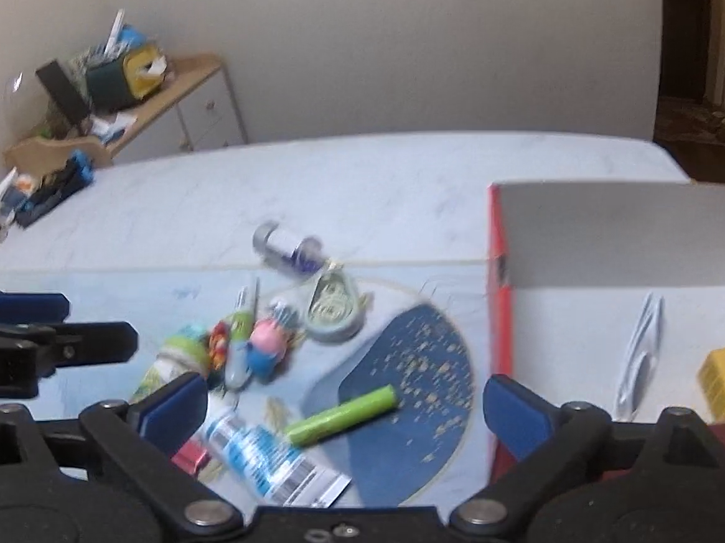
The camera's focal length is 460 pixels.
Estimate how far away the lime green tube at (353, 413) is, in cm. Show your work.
Physical span ~ 8.5 cm
Edge pixels: (285, 441), (398, 396)
Span in the image = sqrt((398 - 285)**2 + (441 - 396)**2) = 122 px
Depth = focal length * physical span / span in the image = 460 * 8.5 / 122 = 32.0 cm
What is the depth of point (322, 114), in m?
1.329
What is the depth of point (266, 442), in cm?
29.3
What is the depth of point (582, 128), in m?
1.185
